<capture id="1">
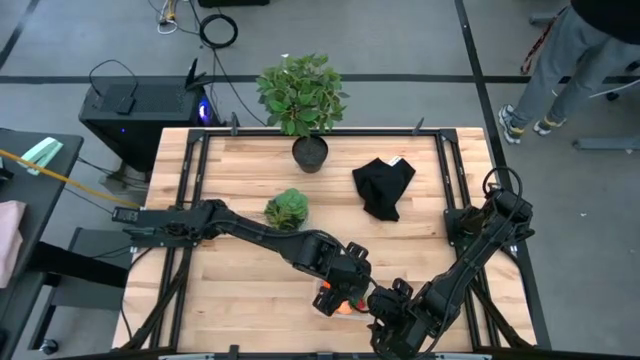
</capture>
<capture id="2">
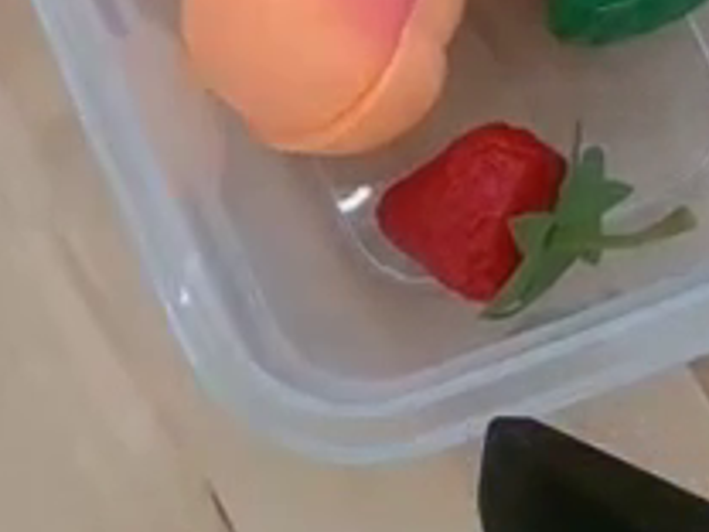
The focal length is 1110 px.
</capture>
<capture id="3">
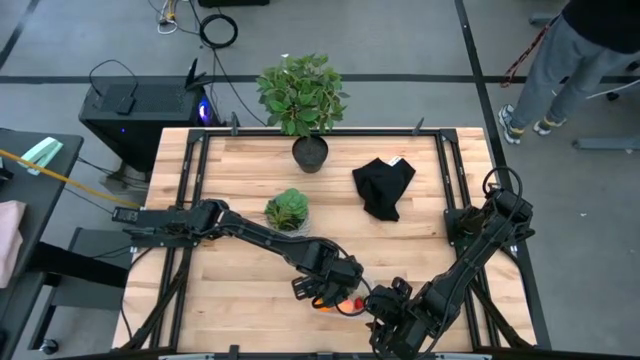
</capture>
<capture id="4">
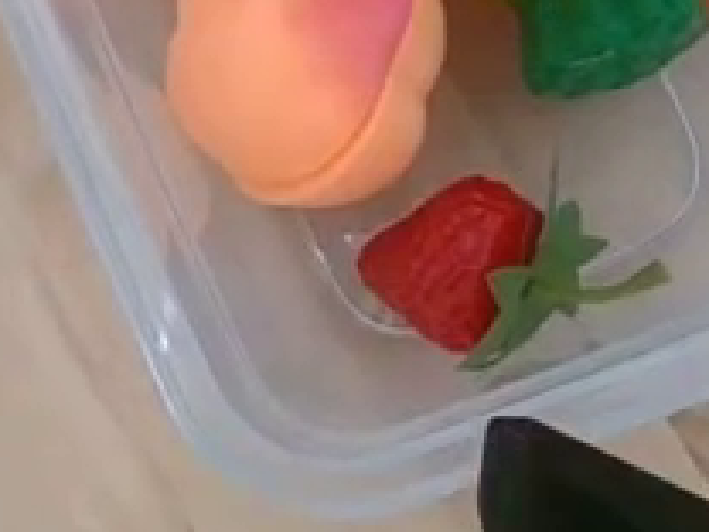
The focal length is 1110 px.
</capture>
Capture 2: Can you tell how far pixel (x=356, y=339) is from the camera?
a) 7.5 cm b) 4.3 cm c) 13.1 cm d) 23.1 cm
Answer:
d) 23.1 cm
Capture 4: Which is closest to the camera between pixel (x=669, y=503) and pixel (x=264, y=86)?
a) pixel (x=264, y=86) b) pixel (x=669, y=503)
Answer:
b) pixel (x=669, y=503)
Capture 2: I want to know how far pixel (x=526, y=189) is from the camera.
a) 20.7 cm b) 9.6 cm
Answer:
a) 20.7 cm
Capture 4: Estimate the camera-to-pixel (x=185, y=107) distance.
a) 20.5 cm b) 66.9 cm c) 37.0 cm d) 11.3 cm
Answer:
a) 20.5 cm
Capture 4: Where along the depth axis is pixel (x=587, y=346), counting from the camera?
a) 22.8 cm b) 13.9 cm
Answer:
a) 22.8 cm
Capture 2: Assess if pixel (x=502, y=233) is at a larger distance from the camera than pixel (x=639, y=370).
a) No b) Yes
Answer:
b) Yes
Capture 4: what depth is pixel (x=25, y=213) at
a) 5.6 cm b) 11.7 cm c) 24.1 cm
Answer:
c) 24.1 cm
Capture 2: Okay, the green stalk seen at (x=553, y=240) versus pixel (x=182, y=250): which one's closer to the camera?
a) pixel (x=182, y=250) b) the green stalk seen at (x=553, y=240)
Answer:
a) pixel (x=182, y=250)
